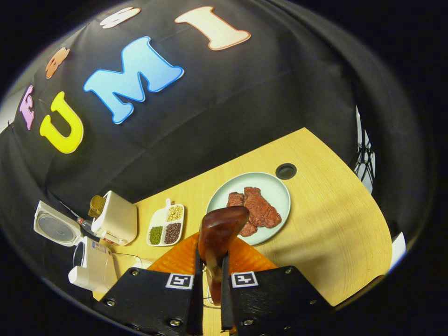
Prompt: Which of point (131,225) and the spoon at (220,228) is the camera farther from?
Response: point (131,225)

Prompt: distance camera point (99,143)
Response: 19 in

Prompt: depth from camera for point (139,238)
Response: 17 in

Prompt: How far into the scene is point (252,161), counting from the camera?
Response: 18 in

Prompt: Distance of point (208,184) from the lens?
Response: 19 in

Prompt: Point (107,149) is less than 10 in from camera, true?
Response: no

Prompt: How far off is point (252,161) from point (139,238)?
Response: 20 in

